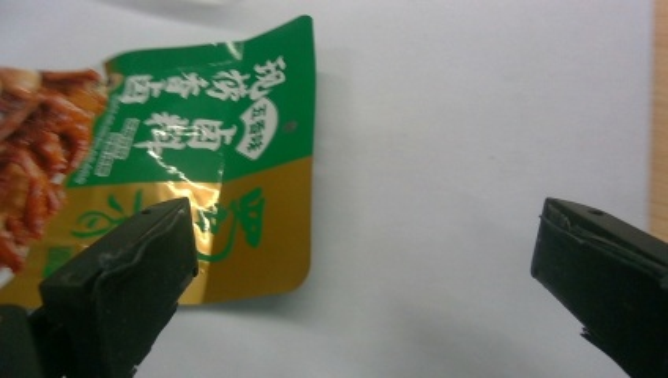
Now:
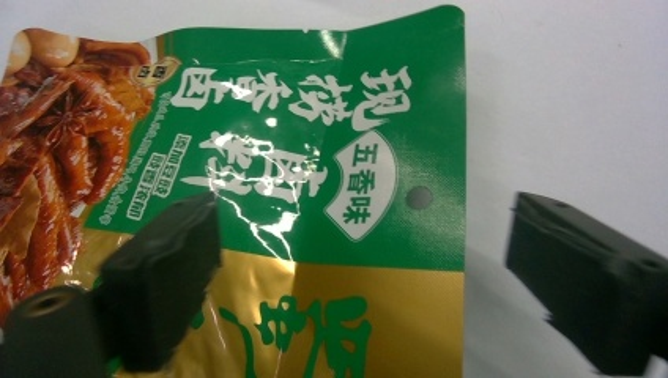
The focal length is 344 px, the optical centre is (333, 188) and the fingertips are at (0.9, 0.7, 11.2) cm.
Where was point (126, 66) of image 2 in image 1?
[82, 84]
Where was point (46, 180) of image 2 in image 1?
[28, 165]
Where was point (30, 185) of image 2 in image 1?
[17, 170]
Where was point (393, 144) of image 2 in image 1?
[275, 102]
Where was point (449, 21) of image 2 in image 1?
[305, 25]
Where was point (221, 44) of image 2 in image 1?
[153, 60]
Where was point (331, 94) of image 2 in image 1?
[236, 81]
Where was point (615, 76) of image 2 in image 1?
[423, 52]
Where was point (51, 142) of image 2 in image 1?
[28, 142]
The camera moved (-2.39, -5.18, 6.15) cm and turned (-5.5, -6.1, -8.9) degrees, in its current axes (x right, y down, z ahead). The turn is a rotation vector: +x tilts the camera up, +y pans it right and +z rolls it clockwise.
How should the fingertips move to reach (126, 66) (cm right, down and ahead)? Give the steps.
In image 1: (82, 84)
Lens distortion: small
With the camera's turn undone = (82, 84) rotated by (5.5, 6.1, 8.9) degrees = (146, 21)
Shift in y = 21 − 66 = -45 px
Pixels from centre = 21 − 188 = -167 px
Depth = (focal length × move down − pixels from centre × move ahead) ÷ shift = (344 × (-5.18) − (-167) × 6.15) ÷ (-45) = (-1781.92 − (-1027.05)) ÷ (-45) = -754.87 ÷ (-45) = 16.8 cm
Right of the camera = (x − centre x) × depth ÷ focal length = (126 − 333) × 16.8 ÷ 344 = -10.1 cm
Down from the camera = (y − centre y) × depth ÷ focal length = (66 − 188) × 16.8 ÷ 344 = -6.0 cm
From the fingertips = (right, down, depth) − fingertips = (-10.1, -6.0, 16.8) − (0.9, 0.7, 11.2) = (-11.0, -6.7, 5.6) cm
Between the fingers? no
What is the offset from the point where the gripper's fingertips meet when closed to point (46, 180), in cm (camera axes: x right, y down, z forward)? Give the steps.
In image 1: (28, 165)
Lens distortion: small
With the camera's turn undone = (28, 165) rotated by (5.5, 6.1, 8.9) degrees = (93, 93)
Shift in y = 93 − 180 = -87 px
Pixels from centre = 93 − 188 = -95 px
Depth = (focal length × move down − pixels from centre × move ahead) ÷ shift = (344 × (-5.18) − (-95) × 6.15) ÷ (-87) = (-1781.92 − (-584.25)) ÷ (-87) = -1197.67 ÷ (-87) = 13.8 cm
Right of the camera ≈ -11.7 cm
Down from the camera ≈ -0.3 cm
From the fingertips = (right, down, depth) − fingertips = (-11.7, -0.3, 13.8) − (0.9, 0.7, 11.2) = (-12.6, -1.0, 2.6) cm
Between the fingers? no
